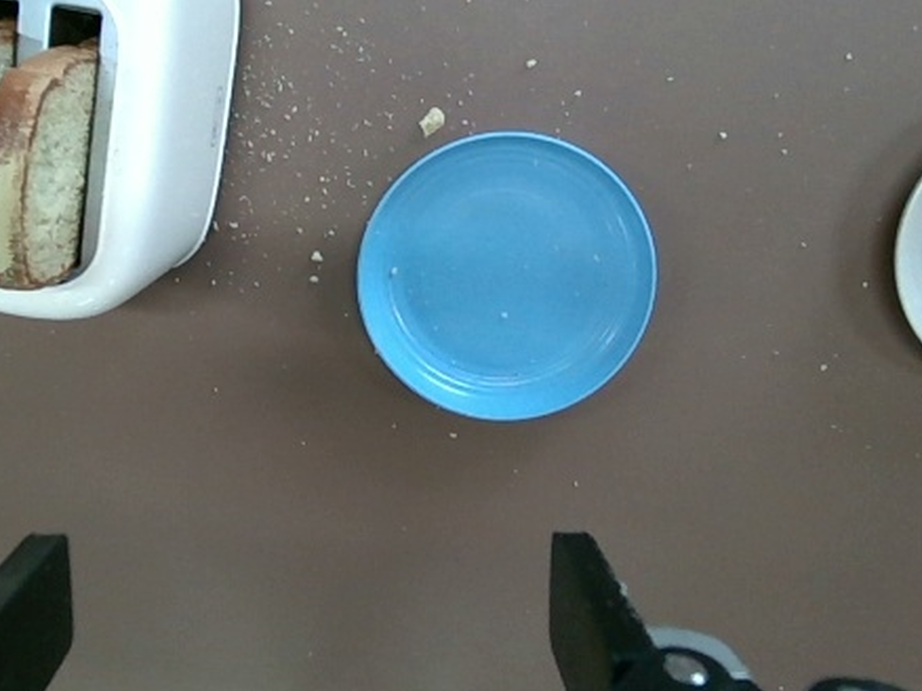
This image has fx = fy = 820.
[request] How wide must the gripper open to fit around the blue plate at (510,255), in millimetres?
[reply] 197 millimetres
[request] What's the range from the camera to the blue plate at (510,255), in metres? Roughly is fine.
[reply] 0.56 metres
